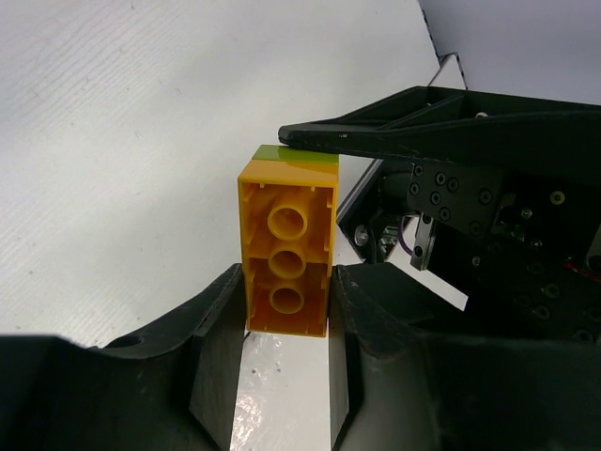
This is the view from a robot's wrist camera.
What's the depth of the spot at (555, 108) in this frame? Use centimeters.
12.9 cm or so.
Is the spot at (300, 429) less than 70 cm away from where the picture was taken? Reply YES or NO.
YES
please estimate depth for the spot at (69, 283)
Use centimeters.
Depth: 27.3 cm.
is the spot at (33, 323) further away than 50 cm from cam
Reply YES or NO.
NO
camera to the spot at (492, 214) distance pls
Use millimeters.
Maybe 149 mm.
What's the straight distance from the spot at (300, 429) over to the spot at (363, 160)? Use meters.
Best guess: 0.353 m.
